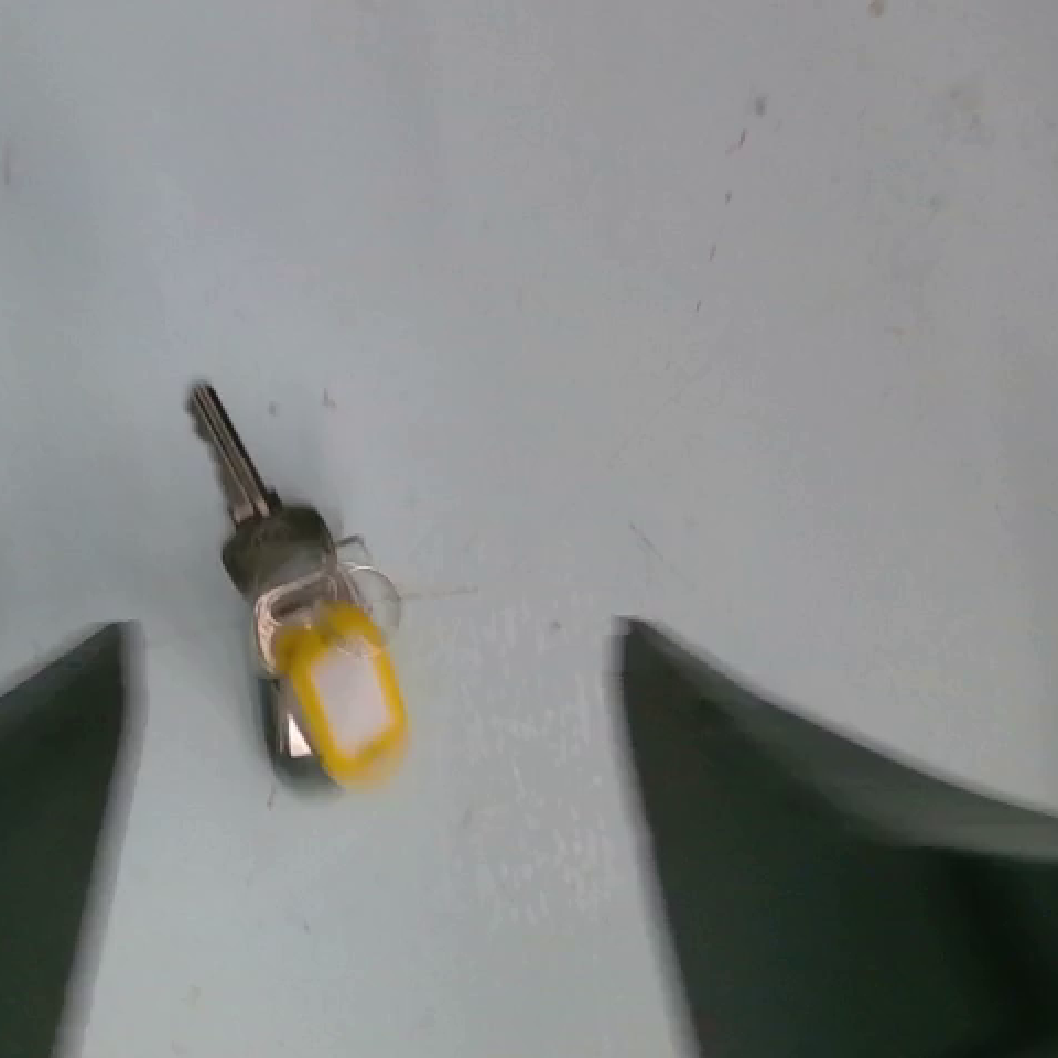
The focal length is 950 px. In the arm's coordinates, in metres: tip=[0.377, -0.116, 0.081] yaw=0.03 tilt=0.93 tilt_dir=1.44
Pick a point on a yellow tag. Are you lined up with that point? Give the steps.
Yellow tag: at (331, 651)
Spot straight below the gripper: (324, 629)
Error right in the picture ≈ 0.002 m
Error up in the picture ≈ -0.004 m
Picture right, in the arm's axes = (cos(yaw), sin(yaw)) = (cos(0.03), sin(0.03)) = (1.000, 0.030)
Picture up, in the arm's axes = (-sin(yaw), cos(yaw)) = (-0.030, 1.000)
Move = error right × picture right + error up × picture up = 0.002 × (1.000, 0.030) + (-0.004) × (-0.030, 1.000) = (0.002, -0.004) m
Goal = tip + move = (0.377, -0.116) + (0.002, -0.004) = (0.379, -0.120) m
Distance to move = √(0.002² + (-0.004)²) = 0.004 m
Lined up (within 0.02 m)? 0.004 < 0.02, so yes
